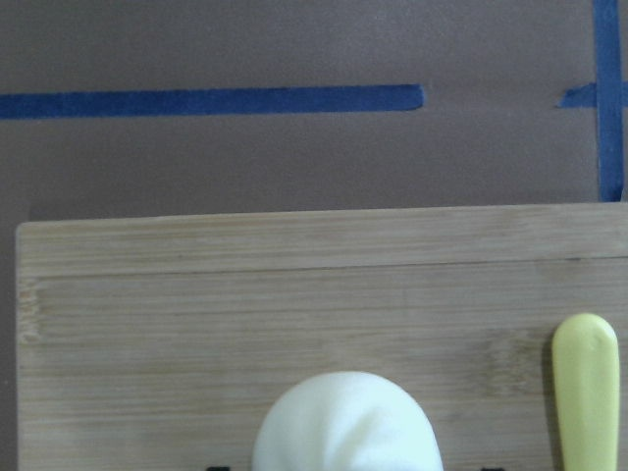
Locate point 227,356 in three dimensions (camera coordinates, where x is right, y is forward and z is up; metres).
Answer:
(-0.030, 0.155, -0.042)

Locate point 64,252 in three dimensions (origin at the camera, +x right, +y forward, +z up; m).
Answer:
(-0.087, 0.156, -0.006)

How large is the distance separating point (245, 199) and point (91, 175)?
59 mm

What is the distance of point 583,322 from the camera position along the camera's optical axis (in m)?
0.148

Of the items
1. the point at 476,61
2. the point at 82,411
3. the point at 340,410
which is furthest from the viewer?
the point at 476,61

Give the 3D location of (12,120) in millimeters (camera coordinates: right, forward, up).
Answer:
(-116, 174, 44)

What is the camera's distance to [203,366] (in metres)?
0.154

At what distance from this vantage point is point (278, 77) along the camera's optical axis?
0.174 meters

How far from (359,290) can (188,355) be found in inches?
2.45

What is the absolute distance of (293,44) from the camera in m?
0.175

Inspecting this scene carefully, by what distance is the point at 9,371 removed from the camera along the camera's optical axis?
170mm

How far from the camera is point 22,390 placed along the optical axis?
15.4 cm

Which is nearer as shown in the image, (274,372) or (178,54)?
(274,372)

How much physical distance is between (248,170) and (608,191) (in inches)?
5.40

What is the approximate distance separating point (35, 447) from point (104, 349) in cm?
4.0

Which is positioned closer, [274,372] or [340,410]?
[340,410]

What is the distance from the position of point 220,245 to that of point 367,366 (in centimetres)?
6.5

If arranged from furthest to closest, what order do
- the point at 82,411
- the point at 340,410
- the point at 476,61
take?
the point at 476,61, the point at 82,411, the point at 340,410

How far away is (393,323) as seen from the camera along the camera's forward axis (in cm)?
15.5

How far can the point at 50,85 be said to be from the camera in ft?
0.571

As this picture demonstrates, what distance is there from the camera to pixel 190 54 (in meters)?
0.174

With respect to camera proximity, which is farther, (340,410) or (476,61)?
(476,61)

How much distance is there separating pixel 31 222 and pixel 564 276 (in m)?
0.186
